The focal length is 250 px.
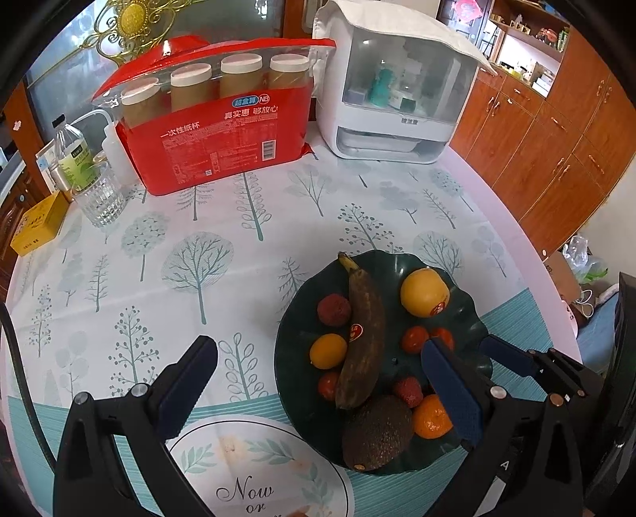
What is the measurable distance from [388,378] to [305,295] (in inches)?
4.76

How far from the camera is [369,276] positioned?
0.817 ft

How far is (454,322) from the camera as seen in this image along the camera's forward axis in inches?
9.93

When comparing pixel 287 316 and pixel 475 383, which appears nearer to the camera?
pixel 475 383

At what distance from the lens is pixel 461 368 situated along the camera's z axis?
0.257 feet

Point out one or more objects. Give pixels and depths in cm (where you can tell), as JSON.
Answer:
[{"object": "white cabinet appliance", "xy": [392, 83], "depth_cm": 29.2}, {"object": "glass", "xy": [101, 195]}, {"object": "round printed mat", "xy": [254, 469], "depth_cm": 17.0}, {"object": "sticker", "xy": [439, 308], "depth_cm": 23.1}, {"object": "brown banana", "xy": [364, 338], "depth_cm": 20.8}, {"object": "dark green scalloped plate", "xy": [469, 318], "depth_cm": 24.7}]

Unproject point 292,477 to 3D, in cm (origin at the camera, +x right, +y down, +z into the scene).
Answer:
(-2.3, 19.7, 17.0)

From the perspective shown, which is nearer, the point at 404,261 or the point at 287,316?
the point at 287,316

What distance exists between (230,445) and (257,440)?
0.093ft

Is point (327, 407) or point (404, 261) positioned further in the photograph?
point (404, 261)

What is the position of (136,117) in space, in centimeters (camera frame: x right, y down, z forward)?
(-22.2, -18.8, 19.5)

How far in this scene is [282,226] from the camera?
0.317 metres

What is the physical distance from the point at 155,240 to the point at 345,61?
36.6 centimetres

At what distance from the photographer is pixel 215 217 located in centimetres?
31.5

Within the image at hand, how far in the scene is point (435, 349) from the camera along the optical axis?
94 millimetres

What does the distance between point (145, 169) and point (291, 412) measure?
0.363m

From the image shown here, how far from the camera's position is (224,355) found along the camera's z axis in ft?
0.744

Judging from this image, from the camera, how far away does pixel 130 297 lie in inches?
9.50
